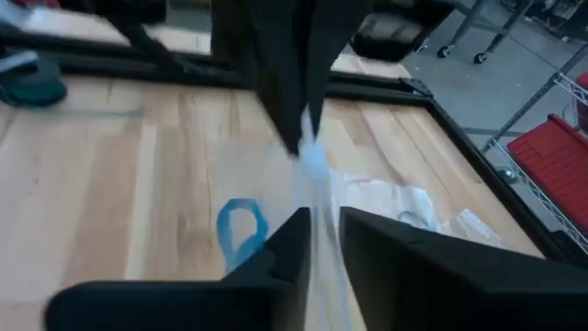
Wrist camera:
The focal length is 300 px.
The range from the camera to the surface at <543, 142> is 47 in.
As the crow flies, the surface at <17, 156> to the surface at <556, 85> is 65 in.
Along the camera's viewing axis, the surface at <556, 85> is 48 in out.
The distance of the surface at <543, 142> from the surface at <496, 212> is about 41 in.
